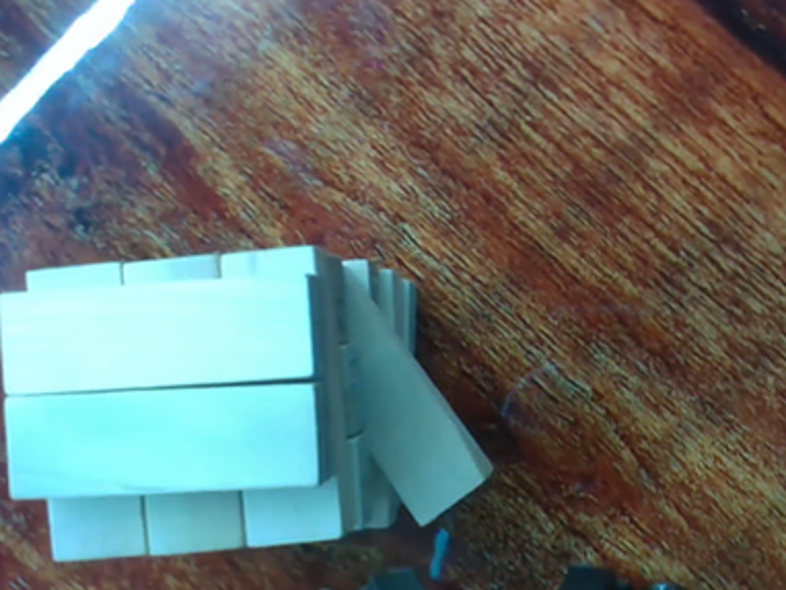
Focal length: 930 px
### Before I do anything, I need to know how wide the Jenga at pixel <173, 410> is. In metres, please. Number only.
0.076

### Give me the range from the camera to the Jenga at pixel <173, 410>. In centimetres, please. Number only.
22.7

